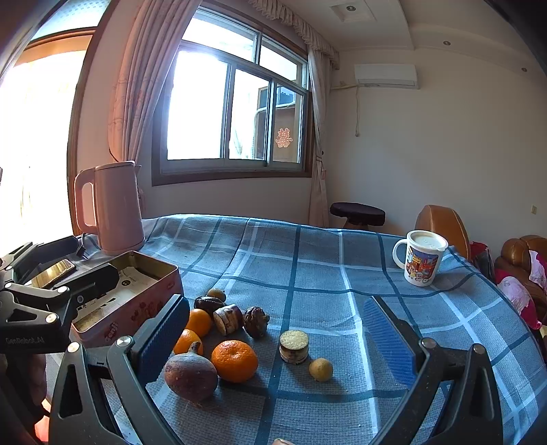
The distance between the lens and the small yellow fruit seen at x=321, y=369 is 17.9 centimetres.
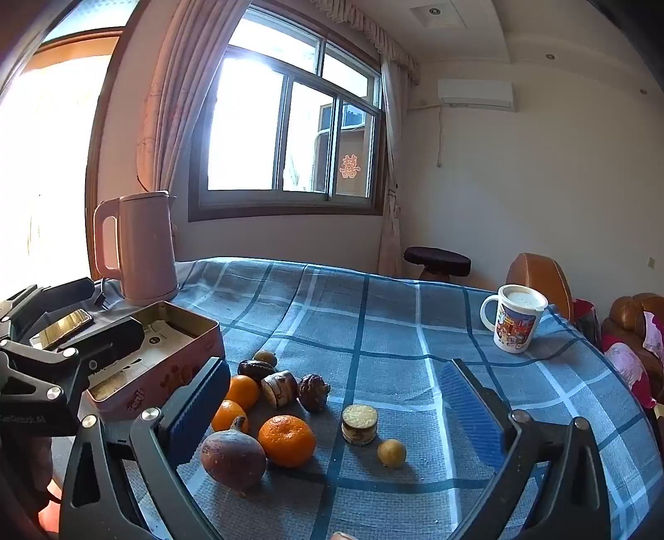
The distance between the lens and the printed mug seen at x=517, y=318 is 33.2 centimetres.
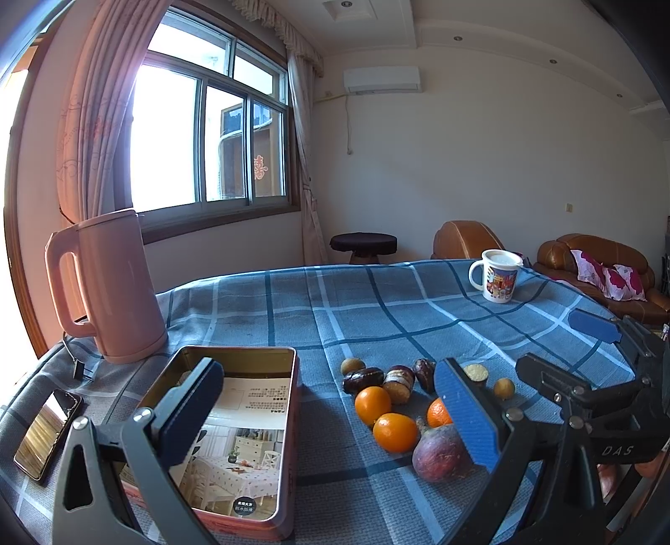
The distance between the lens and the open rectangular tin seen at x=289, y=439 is 16.7 centimetres.
